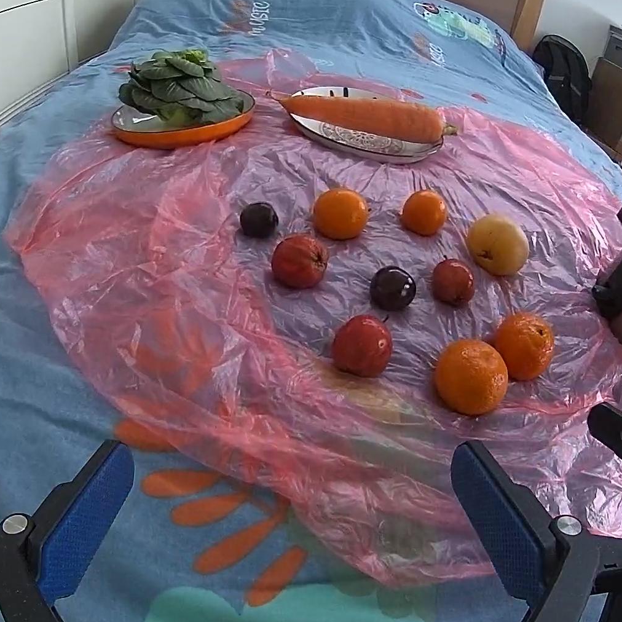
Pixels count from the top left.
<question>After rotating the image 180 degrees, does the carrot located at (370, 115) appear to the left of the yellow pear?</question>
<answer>no</answer>
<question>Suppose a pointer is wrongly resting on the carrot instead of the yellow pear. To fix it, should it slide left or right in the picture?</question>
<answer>right</answer>
